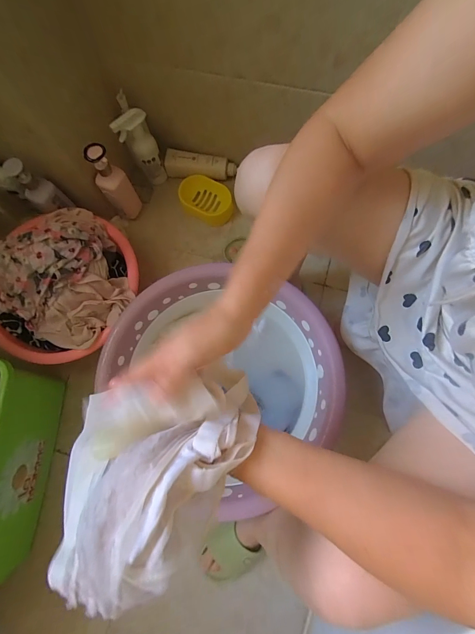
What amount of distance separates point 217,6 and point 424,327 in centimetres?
67.3

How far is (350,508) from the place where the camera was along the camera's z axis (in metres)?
0.243

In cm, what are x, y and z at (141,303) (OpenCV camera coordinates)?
(-21.2, -3.1, 65.0)

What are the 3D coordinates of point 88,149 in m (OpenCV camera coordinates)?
(-0.343, -0.385, 0.673)

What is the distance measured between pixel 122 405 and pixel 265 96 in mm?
729

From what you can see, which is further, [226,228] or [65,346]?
[226,228]

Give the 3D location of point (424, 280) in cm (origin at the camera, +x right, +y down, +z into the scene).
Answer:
(26.3, -5.1, 41.2)

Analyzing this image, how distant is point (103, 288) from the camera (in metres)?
0.692

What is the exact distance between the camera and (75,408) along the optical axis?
0.787 metres

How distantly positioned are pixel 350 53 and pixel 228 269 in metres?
0.460

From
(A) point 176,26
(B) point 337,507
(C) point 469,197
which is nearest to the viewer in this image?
(B) point 337,507

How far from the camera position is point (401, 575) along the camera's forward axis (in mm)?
225

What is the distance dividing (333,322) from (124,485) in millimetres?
685

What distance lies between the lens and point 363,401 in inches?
30.25

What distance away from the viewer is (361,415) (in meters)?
0.752

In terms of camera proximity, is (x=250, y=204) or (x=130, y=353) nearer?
(x=250, y=204)

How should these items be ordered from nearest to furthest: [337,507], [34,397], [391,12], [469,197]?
[337,507], [469,197], [391,12], [34,397]

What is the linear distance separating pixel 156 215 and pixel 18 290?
17.64 inches

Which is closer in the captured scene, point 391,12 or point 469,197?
point 469,197

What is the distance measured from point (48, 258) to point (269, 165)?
0.501m

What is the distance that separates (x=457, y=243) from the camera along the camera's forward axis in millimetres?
370

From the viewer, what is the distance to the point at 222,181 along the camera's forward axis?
35.88 inches

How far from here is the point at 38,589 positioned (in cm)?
68.1
